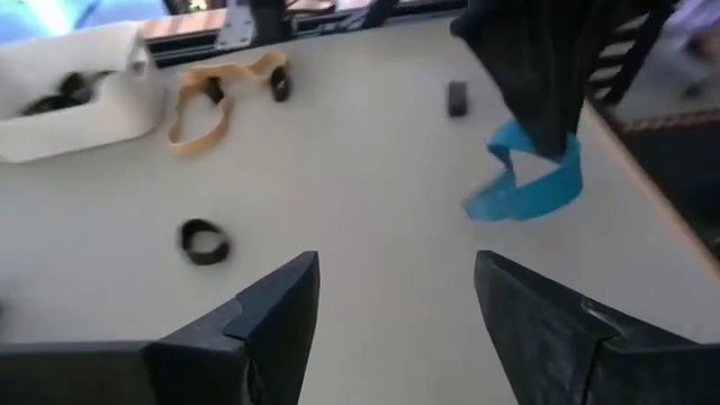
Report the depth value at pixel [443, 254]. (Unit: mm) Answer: roughly 302 mm
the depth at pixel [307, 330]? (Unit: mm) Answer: roughly 91 mm
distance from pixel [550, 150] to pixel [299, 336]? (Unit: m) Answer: roughly 0.146 m
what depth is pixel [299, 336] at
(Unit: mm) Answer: roughly 85 mm
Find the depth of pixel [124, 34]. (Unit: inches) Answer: roughly 18.1 in
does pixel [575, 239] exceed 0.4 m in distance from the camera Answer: nope
